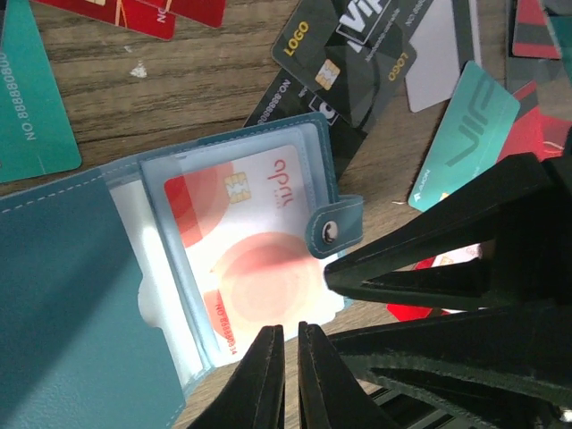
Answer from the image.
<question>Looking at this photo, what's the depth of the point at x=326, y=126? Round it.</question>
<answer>16 cm</answer>
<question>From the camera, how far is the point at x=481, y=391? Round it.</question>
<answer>11 cm</answer>
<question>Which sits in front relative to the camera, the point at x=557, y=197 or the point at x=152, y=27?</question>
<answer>the point at x=557, y=197</answer>
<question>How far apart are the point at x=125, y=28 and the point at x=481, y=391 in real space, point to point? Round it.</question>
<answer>17 cm</answer>
